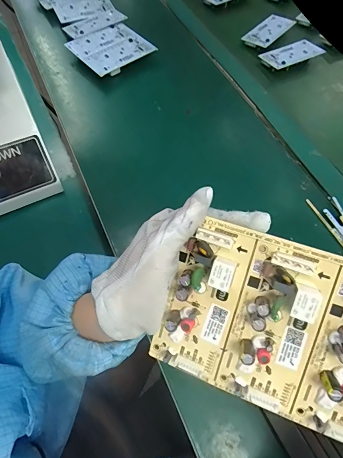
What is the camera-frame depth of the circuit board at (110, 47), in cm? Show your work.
Edges: (64, 44), (156, 50)
Real span across the line of sight ≈ 16.8 cm
Apparent span = √((156 − 64)² + (50 − 44)²) = 92 px
Focal length ≈ 300 px
Distance = focal length × real span ÷ apparent span = 300 × 16.8 ÷ 92 = 54.8 cm
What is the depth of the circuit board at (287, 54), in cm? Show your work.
Edges: (264, 65), (319, 47)
Real span across the line of sight ≈ 10.9 cm
Apparent span = √((319 − 264)² + (65 − 47)²) = 58 px
Distance = focal length × real span ÷ apparent span = 300 × 10.9 ÷ 58 = 56.4 cm
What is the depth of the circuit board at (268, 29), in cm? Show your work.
Edges: (241, 40), (296, 21)
Real span across the line of sight ≈ 11.6 cm
Apparent span = √((296 − 241)² + (40 − 21)²) = 58 px
Distance = focal length × real span ÷ apparent span = 300 × 11.6 ÷ 58 = 60.0 cm
